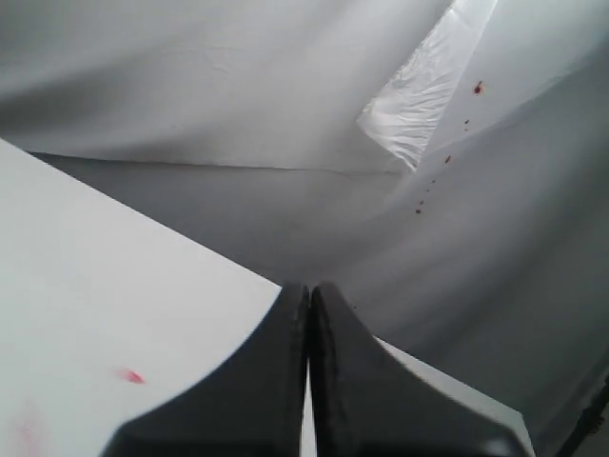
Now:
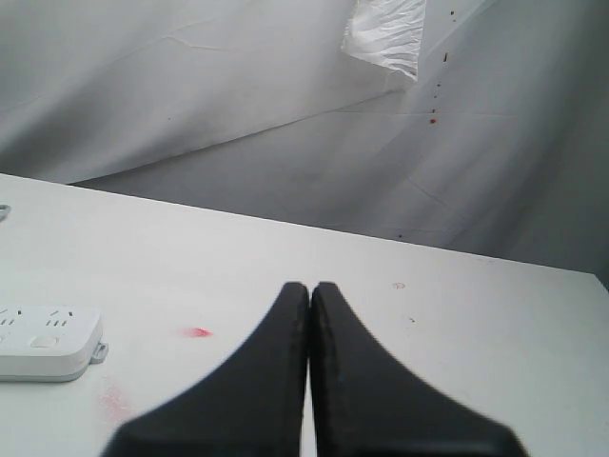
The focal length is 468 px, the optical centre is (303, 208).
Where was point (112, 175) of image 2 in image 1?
[96, 161]
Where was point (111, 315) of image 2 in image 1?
[52, 331]
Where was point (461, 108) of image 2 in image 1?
[449, 209]
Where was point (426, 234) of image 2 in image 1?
[380, 314]
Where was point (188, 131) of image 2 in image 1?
[187, 145]
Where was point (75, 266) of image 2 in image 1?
[32, 263]
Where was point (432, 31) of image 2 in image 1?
[443, 132]
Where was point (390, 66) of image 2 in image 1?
[396, 153]
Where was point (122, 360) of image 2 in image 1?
[48, 387]
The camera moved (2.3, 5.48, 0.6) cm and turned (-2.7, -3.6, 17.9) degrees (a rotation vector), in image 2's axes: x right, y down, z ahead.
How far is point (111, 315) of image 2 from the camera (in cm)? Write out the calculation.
Same point in image 1: (52, 331)
Lens distortion: small
Corrected for the turn = (52, 331) rotated by (2.7, 3.6, -17.9) degrees = (135, 368)
Parallax in y = 368 − 315 = 53 px
Pixels from centre = 368 − 208 = 160 px
Depth = (focal length × move down − pixels from centre × move ahead) ÷ parallax = (468 × 5.48 − 160 × 0.6) ÷ 53 = (2564.64 − 96) ÷ 53 = 2468.64 ÷ 53 = 46.6 cm
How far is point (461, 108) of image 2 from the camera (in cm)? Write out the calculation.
Same point in image 1: (449, 209)
Lens distortion: small
Corrected for the turn = (449, 209) rotated by (2.7, 3.6, -17.9) degrees = (472, 136)
Parallax in y = 136 − 108 = 28 px
Pixels from centre = 136 − 208 = -72 px
Depth = (focal length × move down − pixels from centre × move ahead) ÷ parallax = (468 × 5.48 − (-72) × 0.6) ÷ 28 = (2564.64 − (-43.2)) ÷ 28 = 2607.84 ÷ 28 = 93.1 cm
